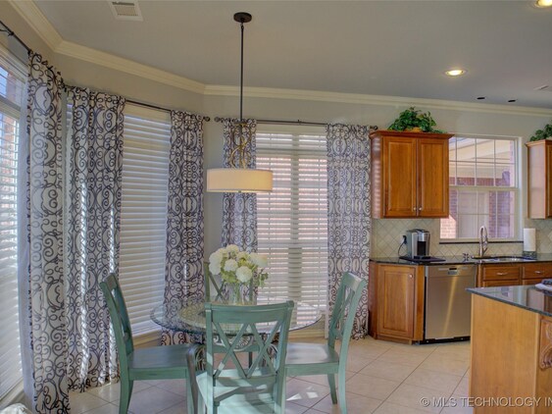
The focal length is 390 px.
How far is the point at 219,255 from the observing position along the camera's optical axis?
2636 millimetres

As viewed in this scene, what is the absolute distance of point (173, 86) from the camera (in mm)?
3959

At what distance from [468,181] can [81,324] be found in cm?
465

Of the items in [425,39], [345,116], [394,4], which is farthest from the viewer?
[345,116]

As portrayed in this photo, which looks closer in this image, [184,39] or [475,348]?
[475,348]

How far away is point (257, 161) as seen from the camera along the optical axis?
14.2 feet

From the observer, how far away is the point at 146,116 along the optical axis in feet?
12.2

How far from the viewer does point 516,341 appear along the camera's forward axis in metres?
2.27

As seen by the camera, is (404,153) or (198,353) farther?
(404,153)

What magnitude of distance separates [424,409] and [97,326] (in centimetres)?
264

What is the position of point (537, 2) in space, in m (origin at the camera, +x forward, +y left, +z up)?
(2.43, -1.66, 1.30)

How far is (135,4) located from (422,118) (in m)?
3.31

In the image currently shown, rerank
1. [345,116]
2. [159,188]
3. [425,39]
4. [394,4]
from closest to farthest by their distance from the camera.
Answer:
1. [394,4]
2. [425,39]
3. [159,188]
4. [345,116]

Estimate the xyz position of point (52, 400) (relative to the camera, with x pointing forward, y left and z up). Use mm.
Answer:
(2670, 1526, -1322)

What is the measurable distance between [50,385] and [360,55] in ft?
11.3

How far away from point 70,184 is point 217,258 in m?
1.43

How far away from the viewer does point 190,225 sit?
390cm

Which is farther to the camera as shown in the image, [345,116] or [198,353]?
[345,116]

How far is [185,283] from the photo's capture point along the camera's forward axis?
12.7 feet

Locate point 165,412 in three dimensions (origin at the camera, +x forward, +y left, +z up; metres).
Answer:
(2.83, 0.80, -1.49)

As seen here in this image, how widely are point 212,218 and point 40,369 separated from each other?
2.09 m

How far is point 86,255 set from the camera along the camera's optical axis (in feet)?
10.4

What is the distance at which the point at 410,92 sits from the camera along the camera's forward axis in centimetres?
444
